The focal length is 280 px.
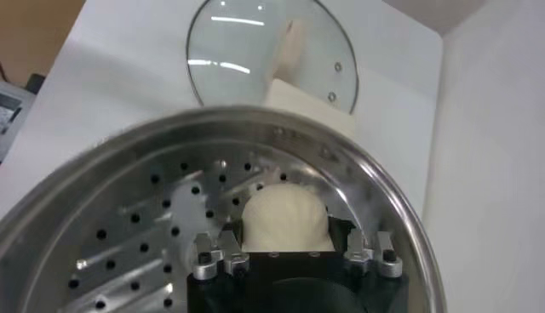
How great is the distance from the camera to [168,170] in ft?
0.739

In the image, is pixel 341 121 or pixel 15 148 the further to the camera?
pixel 15 148

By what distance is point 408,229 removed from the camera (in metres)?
0.223

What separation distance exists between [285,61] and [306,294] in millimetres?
350

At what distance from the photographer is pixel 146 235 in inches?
8.39

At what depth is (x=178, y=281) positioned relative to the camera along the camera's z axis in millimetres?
215

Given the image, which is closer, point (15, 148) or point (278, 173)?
point (278, 173)

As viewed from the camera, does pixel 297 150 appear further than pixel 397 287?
Yes

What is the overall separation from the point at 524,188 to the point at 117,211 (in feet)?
1.582

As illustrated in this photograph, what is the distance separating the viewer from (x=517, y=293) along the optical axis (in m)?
0.348

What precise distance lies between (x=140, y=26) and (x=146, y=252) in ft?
1.080

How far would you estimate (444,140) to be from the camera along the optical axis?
51.6 cm

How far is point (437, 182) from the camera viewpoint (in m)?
0.500

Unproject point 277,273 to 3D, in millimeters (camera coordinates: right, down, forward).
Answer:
(1, 60, 148)

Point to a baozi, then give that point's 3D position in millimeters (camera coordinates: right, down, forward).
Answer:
(285, 215), at (8, 46, 232)

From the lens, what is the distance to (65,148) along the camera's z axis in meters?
0.342

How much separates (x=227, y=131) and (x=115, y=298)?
0.145 meters

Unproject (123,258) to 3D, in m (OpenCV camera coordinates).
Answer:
(-0.112, 0.072, 0.206)
